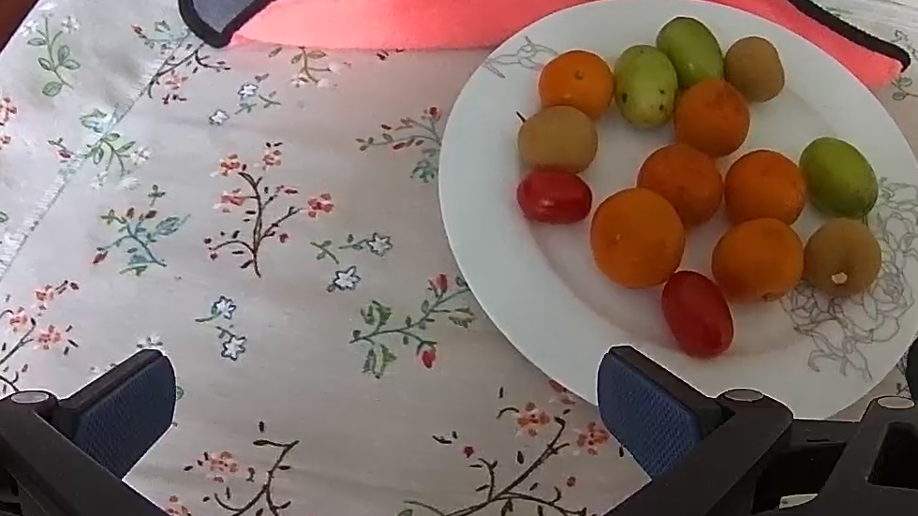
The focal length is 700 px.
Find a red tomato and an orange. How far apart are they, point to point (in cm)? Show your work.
Red tomato: pixel (696, 312), depth ~ 20.9 cm
Orange: pixel (633, 228), depth ~ 21.9 cm
Gap across the image ~ 3.4 cm
Depth gap = 21.9 - 20.9 = 1.0 cm
Distance = sqrt(gap across the image**2 + depth gap**2) = sqrt(3.4**2 + 1.0**2) = 3.5 cm
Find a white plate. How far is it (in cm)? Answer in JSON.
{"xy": [810, 350], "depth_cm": 20.4}
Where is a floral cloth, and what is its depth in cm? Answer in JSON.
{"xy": [134, 185], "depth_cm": 29.1}
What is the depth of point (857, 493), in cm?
6.0
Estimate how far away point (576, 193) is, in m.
0.243
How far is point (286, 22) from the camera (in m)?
0.315
